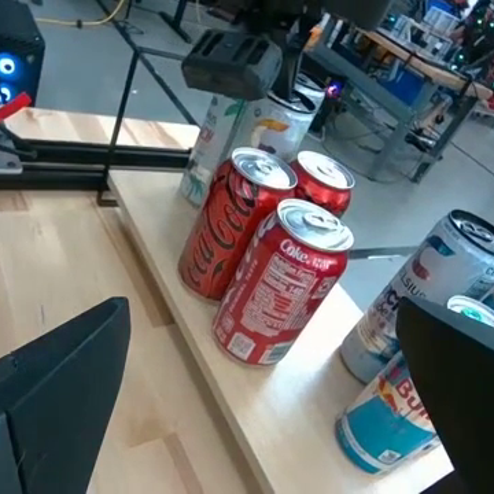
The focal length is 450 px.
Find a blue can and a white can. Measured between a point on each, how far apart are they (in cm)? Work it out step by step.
Blue can: pixel (386, 432), depth ≈ 29.2 cm
White can: pixel (464, 258), depth ≈ 30.0 cm
Difference in the image plane ≈ 12.7 cm
Depth difference = 30.0 − 29.2 = 0.8 cm
Straight-line distance = √(difference in the image plane² + depth difference²) = √(12.7² + 0.8²) = 12.7 cm
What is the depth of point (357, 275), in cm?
215.7
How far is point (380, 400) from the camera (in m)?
0.293
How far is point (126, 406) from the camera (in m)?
0.334
